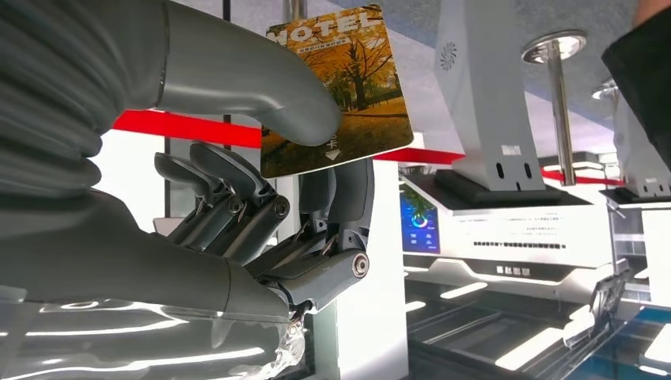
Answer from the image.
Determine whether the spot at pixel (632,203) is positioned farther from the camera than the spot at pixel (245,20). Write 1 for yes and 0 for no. 1
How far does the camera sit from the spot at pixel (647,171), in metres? ~2.68 m
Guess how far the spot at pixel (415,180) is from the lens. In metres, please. ~1.14 m
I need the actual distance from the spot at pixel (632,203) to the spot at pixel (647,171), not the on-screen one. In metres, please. ~0.28 m
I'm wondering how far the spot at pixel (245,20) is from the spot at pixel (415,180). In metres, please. ~1.36 m
